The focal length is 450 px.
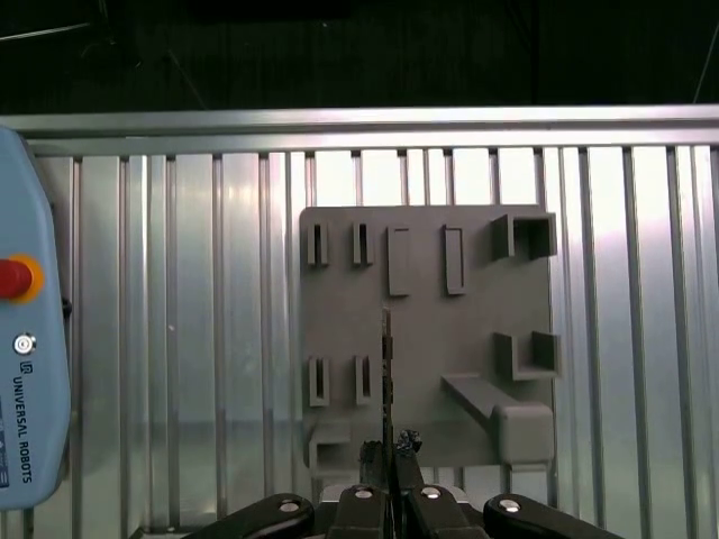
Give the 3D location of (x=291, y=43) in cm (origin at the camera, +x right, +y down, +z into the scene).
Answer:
(-18.0, -61.3, 117.0)

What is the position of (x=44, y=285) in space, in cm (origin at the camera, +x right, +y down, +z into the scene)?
(-23.9, 0.9, 33.3)

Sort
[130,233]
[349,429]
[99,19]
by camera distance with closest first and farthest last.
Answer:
[349,429] < [130,233] < [99,19]

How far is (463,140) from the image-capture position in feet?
1.256

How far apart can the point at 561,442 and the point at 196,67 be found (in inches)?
47.49

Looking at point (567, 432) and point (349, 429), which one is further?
point (567, 432)

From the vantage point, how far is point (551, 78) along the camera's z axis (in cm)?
117.8

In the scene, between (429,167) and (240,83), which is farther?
(240,83)

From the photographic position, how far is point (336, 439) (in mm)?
327

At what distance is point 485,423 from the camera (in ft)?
0.836

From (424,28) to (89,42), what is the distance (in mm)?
885

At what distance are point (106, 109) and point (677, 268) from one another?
4.235 feet

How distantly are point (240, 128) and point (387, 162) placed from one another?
12.8 centimetres

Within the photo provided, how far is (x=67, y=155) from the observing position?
374mm

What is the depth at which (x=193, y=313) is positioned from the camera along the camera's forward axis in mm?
371

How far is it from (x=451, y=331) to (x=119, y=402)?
0.282m

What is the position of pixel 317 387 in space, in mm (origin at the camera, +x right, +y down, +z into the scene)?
(-33, 90, 352)

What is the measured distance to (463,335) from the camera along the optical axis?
0.370 metres

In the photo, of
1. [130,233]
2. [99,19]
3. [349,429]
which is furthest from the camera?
[99,19]

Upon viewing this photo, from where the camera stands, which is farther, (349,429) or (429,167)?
(429,167)

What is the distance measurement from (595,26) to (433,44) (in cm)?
45.1

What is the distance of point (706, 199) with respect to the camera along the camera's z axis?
38.5 cm

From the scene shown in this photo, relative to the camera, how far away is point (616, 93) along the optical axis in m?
1.182
